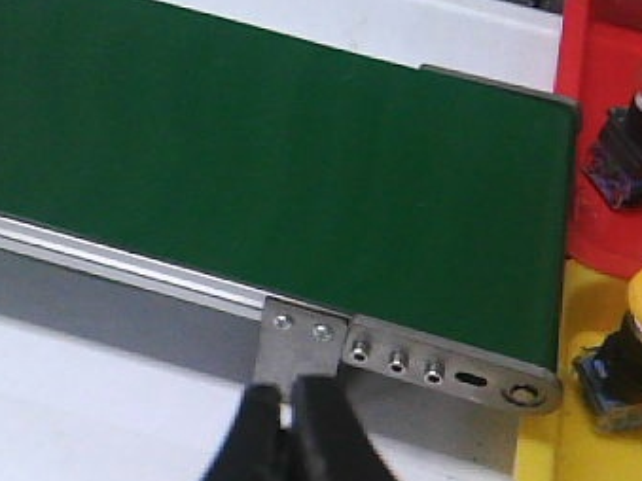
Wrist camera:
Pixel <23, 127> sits 384 mm from the camera.
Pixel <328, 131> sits 408 mm from the camera.
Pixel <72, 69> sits 411 mm from the camera.
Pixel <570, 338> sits 438 mm from the camera.
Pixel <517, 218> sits 391 mm from the camera.
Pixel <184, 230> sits 363 mm from the camera.
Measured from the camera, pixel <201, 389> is 400 mm away.
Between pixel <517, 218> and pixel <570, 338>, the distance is 79 mm.
